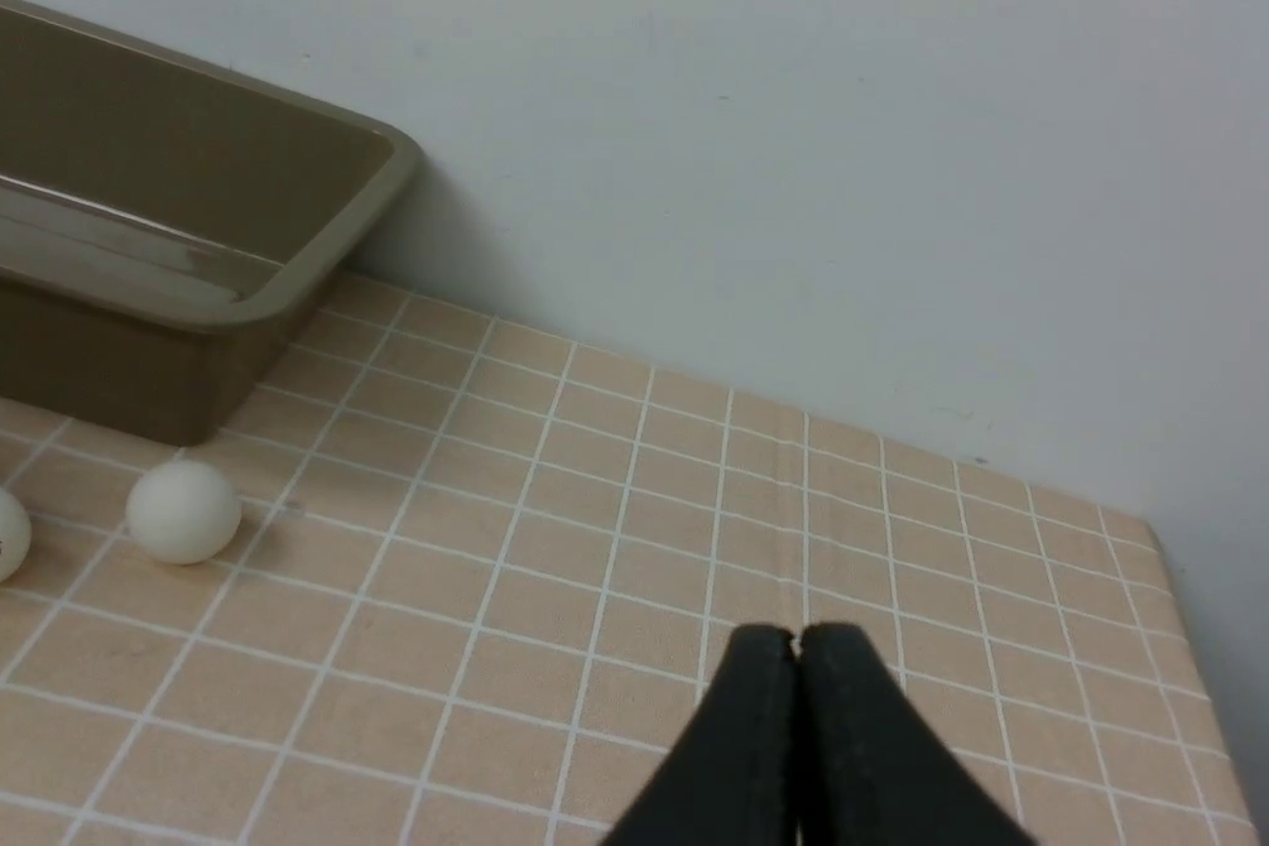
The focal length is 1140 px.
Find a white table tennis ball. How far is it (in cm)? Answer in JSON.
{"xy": [182, 515], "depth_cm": 43.3}
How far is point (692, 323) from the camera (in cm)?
66.6
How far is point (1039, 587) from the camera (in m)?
0.622
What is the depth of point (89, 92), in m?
0.593
